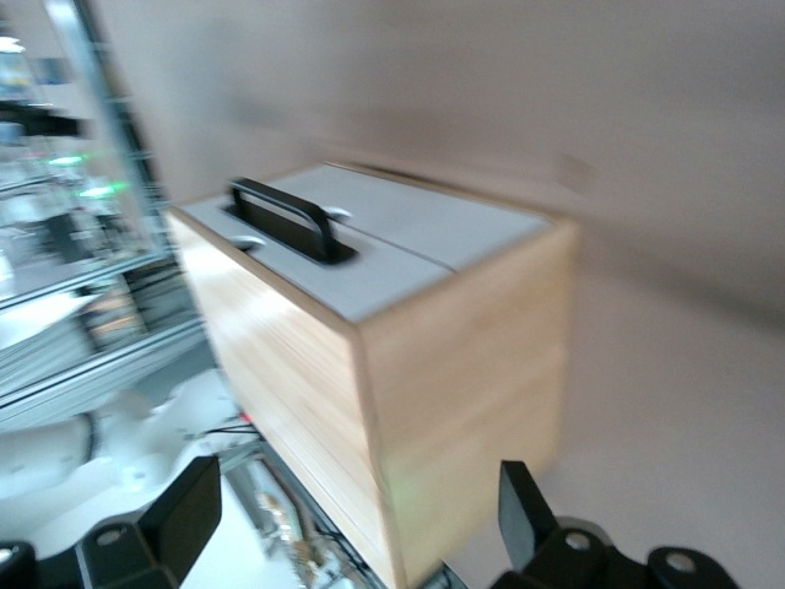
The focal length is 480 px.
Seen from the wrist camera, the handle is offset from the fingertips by 0.04 m to the left.
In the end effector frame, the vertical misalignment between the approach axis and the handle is 0.08 m up.
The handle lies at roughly 0.33 m from the camera.
